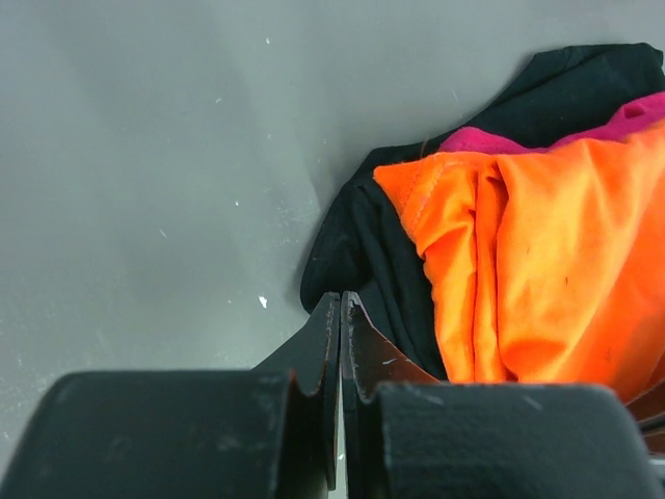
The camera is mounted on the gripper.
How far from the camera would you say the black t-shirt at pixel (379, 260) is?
8.0 in
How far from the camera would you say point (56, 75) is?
6.5 in
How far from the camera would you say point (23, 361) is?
6.8 in
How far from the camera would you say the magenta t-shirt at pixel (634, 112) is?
9.7 in
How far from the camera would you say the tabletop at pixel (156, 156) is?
7.2 in
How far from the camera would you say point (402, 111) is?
9.0 in
